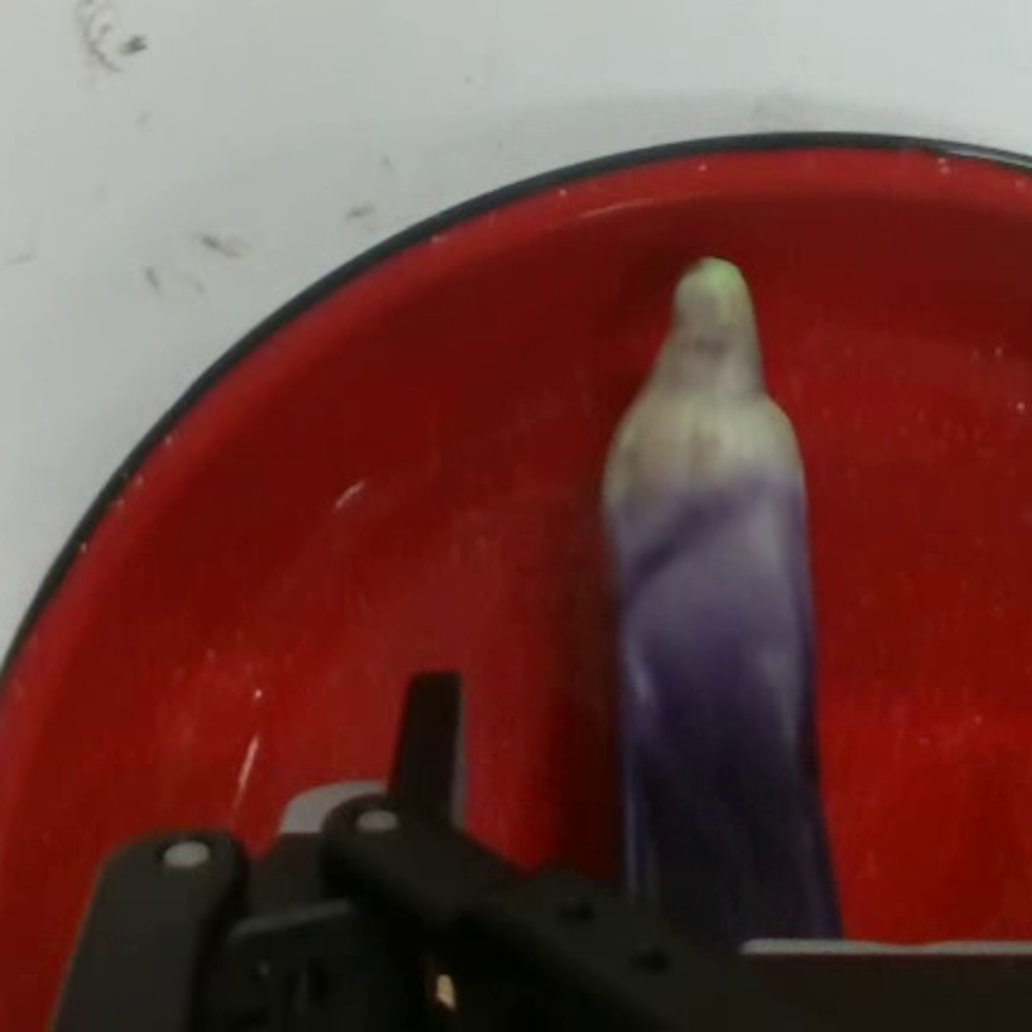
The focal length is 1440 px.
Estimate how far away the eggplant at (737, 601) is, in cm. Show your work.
Real span ≈ 2.6 cm
Edge pixels: (620, 611), (811, 596)
Span in the image = √((811 − 620)² + (611 − 596)²) = 192 px
Depth = focal length × real span / span in the image = 1440 × 2.6 / 192 = 19.5 cm
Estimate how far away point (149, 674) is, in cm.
22.6
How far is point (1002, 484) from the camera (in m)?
0.219
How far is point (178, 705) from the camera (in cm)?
23.0
